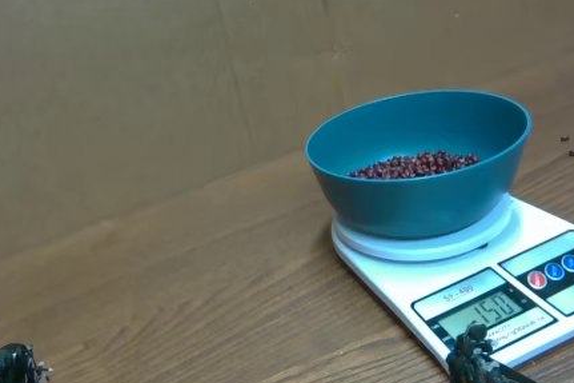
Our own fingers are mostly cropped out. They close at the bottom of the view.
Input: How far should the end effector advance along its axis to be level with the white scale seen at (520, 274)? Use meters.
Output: 0.18
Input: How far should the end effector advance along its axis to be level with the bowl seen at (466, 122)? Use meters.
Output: 0.31
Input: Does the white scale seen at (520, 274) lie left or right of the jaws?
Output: right
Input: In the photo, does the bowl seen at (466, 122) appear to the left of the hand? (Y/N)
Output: N
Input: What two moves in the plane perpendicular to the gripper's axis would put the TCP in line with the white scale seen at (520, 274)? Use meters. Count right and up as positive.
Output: (0.19, -0.09)
